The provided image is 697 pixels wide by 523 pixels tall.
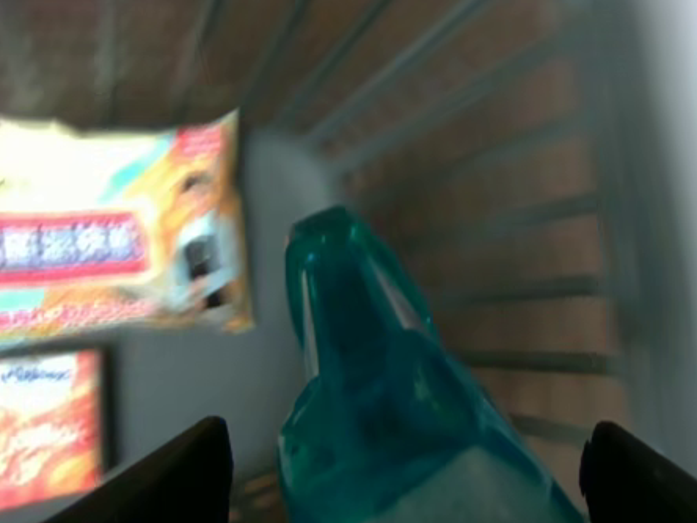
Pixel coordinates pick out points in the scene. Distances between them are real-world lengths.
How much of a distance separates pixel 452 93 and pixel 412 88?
2.9cm

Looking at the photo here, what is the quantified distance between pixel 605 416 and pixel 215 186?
0.25 metres

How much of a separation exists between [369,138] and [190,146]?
0.11 m

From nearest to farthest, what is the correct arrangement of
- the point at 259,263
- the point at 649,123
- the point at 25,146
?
1. the point at 649,123
2. the point at 25,146
3. the point at 259,263

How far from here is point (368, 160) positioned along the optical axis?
346 millimetres

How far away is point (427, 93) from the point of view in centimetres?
27.7

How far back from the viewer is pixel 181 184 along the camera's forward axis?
0.31 meters

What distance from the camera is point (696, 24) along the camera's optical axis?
0.47 meters

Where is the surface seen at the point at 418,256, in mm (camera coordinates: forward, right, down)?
(315, 44, -3)

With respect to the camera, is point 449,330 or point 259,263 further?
point 259,263

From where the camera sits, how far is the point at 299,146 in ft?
1.25

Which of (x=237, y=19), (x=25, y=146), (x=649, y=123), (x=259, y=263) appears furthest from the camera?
(x=259, y=263)

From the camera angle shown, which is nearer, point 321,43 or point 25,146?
point 321,43

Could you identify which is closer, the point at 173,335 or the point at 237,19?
the point at 237,19

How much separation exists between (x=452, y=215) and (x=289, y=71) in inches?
4.83

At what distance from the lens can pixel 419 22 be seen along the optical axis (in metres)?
0.25

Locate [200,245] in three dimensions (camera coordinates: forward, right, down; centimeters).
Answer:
(31.0, -8.6, -0.9)

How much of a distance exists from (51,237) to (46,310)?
40 mm

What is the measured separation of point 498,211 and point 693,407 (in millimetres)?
122

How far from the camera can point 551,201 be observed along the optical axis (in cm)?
22.5

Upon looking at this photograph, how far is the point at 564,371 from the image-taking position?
23.3 cm

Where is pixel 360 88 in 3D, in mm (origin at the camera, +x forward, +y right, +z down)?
(308, 8, -104)

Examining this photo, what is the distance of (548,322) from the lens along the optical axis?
0.780ft
